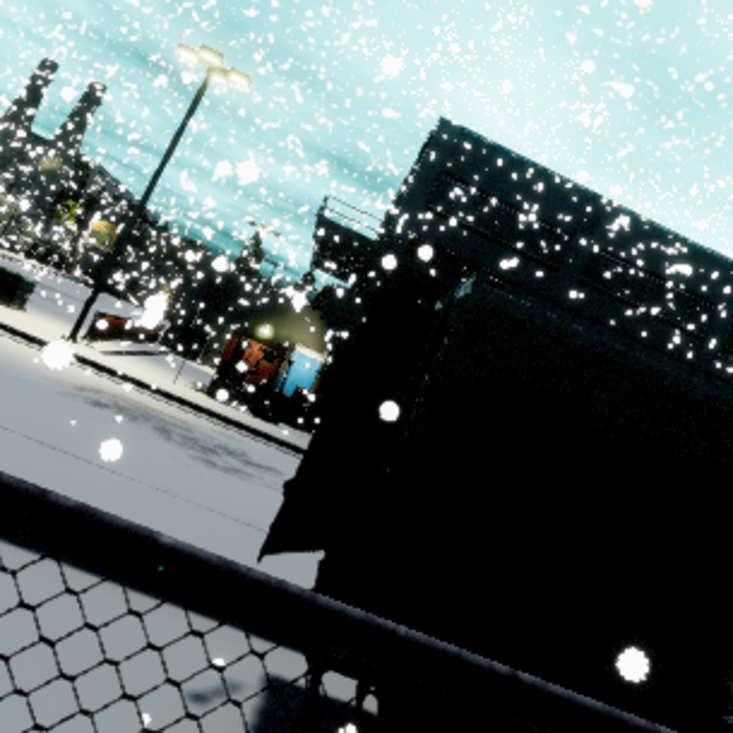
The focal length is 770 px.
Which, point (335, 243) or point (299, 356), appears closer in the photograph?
point (335, 243)

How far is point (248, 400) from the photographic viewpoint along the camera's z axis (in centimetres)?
2661

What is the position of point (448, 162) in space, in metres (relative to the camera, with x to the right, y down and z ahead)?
(3.92, -9.64, 34.67)

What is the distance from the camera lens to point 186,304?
41.7m

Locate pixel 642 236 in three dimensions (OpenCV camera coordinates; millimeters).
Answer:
(13508, -6386, 35416)

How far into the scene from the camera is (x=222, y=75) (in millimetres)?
25762

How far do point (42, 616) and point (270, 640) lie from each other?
250 cm

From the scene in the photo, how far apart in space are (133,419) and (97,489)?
25.8 ft

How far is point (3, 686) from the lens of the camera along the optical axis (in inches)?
241

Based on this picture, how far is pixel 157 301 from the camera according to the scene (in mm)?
4596

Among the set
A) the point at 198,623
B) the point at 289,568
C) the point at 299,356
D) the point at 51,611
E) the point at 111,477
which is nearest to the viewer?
the point at 51,611

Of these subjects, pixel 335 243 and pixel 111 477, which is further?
pixel 335 243

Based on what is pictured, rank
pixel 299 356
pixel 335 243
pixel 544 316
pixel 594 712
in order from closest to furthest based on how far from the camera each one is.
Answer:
pixel 594 712 → pixel 544 316 → pixel 335 243 → pixel 299 356

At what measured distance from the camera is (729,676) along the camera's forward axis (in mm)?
5530

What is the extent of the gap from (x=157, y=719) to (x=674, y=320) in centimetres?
3398

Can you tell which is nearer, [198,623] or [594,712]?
[594,712]

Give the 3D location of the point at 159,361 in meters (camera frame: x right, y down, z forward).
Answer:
(-8.22, -0.48, 33.18)

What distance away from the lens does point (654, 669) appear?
5.51 meters

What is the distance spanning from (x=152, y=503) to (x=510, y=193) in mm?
27992

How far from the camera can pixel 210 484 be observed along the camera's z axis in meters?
14.5

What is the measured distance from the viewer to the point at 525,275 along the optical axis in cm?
3504

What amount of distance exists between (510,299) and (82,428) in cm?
1107

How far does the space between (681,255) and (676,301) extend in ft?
7.41
